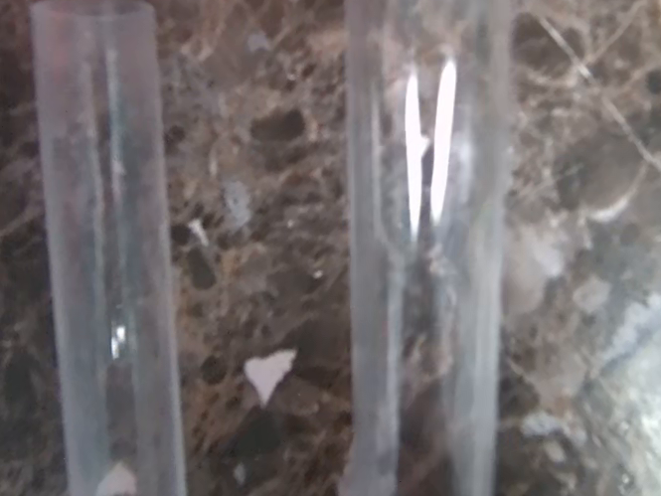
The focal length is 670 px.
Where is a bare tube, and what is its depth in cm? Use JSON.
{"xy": [439, 254], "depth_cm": 9.2}
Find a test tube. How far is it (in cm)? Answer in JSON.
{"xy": [94, 39], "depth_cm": 9.5}
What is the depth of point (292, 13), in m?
0.10
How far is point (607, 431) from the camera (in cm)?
9.5
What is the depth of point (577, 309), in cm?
9.5
